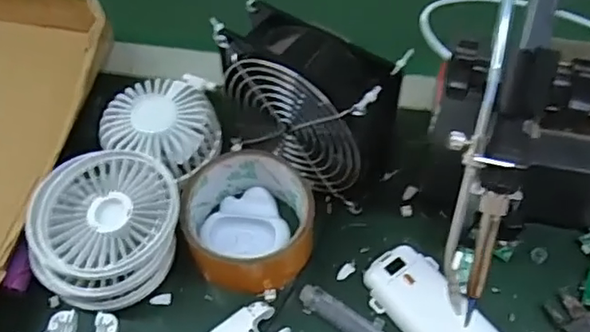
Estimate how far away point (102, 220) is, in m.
0.362
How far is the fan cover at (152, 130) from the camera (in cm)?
44.4
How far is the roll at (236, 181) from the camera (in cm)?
40.1
